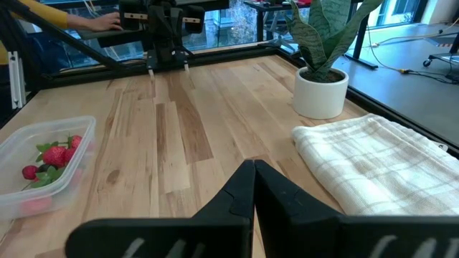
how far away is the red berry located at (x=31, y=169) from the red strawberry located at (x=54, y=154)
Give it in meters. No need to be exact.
0.04
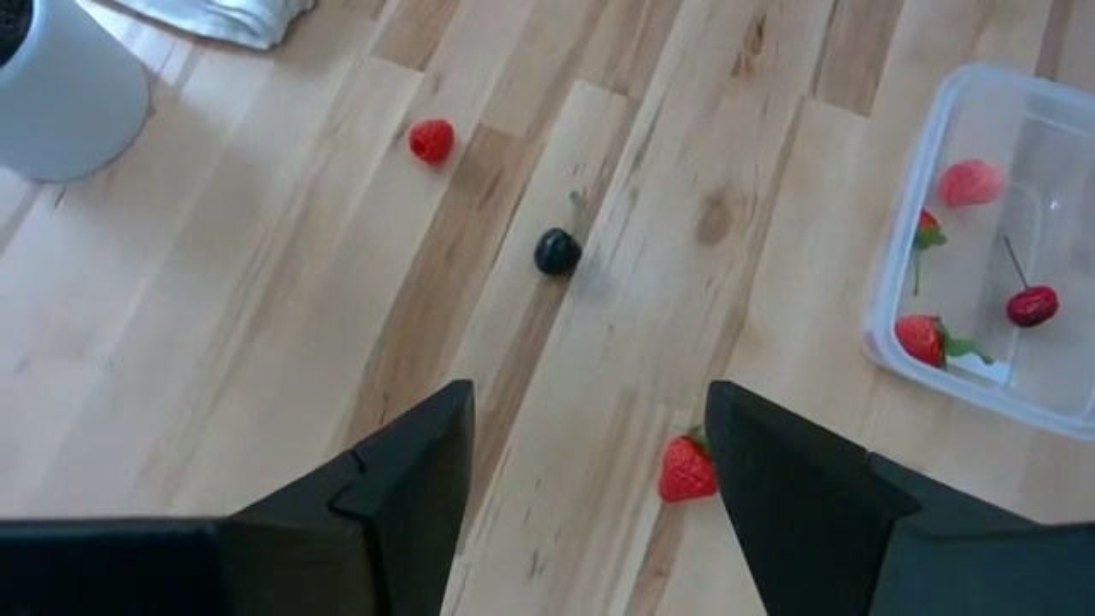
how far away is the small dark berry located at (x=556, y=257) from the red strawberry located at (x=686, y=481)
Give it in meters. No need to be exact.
0.13
